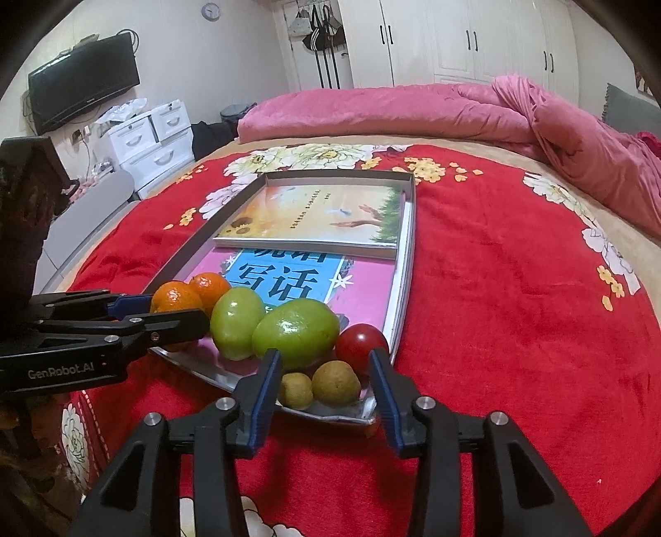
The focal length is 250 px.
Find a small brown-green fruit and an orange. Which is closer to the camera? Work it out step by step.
Small brown-green fruit: pixel (336, 385), depth: about 12.6 cm
Orange: pixel (210, 286), depth: about 18.1 cm
Comparison: 12.6 < 18.1
Closer: small brown-green fruit
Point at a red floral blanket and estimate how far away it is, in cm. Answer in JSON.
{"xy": [529, 317], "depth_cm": 15.4}
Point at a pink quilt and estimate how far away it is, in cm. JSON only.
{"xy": [512, 114], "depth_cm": 41.9}
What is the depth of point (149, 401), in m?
0.153
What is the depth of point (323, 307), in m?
0.155
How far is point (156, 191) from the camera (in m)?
0.541
